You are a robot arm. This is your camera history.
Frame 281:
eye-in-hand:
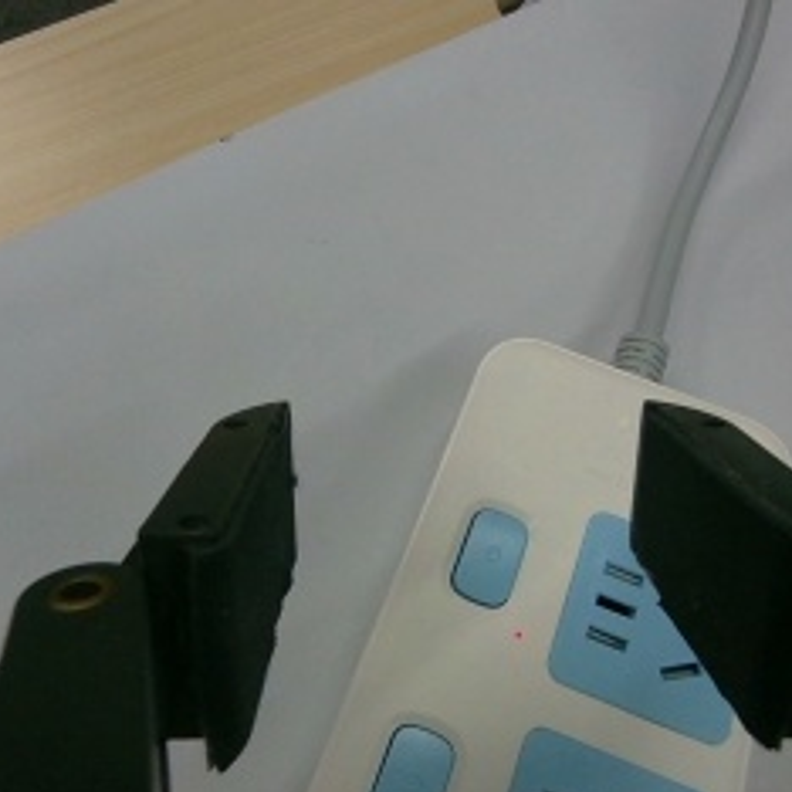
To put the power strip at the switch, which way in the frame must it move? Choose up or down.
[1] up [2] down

[1] up

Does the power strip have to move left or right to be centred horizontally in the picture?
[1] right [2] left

[2] left

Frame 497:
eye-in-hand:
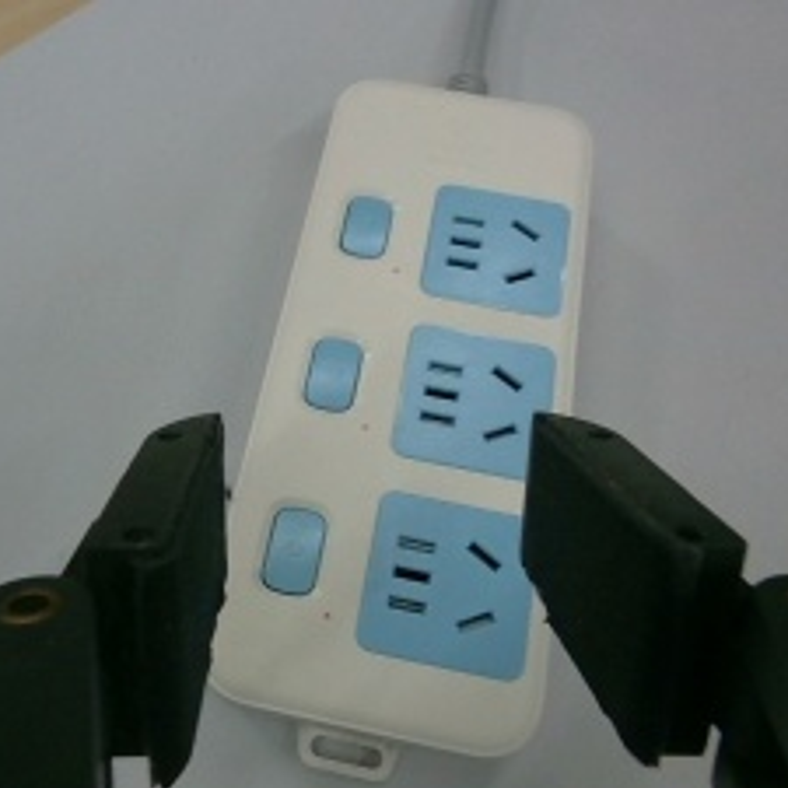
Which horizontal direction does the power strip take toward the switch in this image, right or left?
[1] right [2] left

[2] left

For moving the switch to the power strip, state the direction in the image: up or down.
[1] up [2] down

[1] up

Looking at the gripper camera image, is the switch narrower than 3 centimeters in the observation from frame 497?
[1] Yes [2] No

[1] Yes

